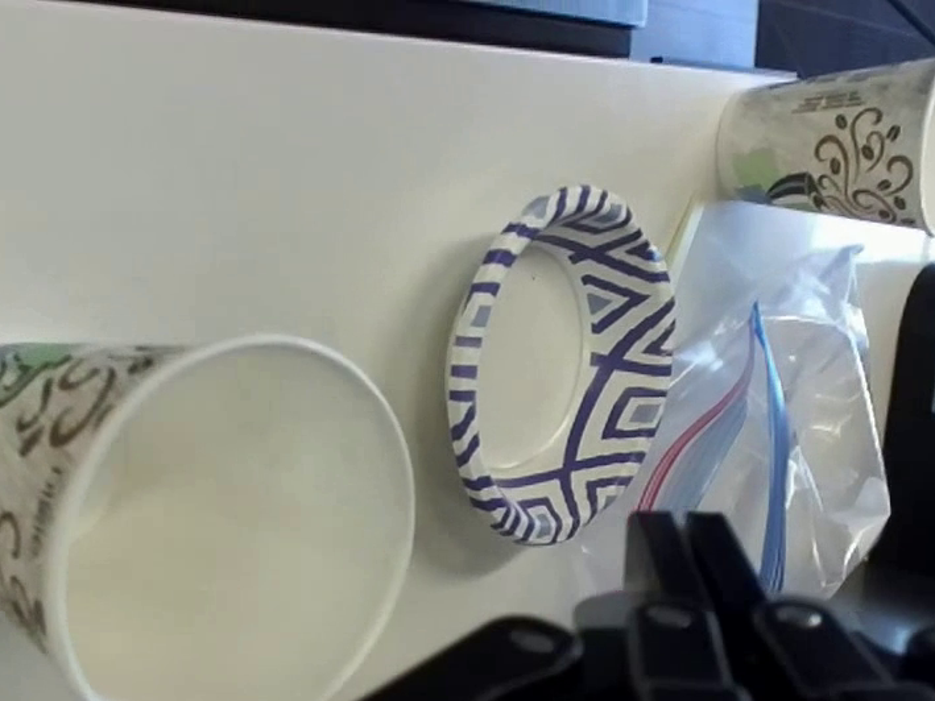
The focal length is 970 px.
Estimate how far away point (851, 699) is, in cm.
10.3
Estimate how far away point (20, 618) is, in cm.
18.9
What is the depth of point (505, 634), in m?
0.121
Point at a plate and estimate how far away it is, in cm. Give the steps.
Location: (540, 496)
Opposite edges: (524, 544), (593, 188)
Span in pixels = sqrt((593 - 524)^2 + (544 - 188)^2) = 363 px
Physical span: about 14.6 cm
Depth = focal length * physical span / span in pixels = 970 * 14.6 / 363 = 39.0 cm
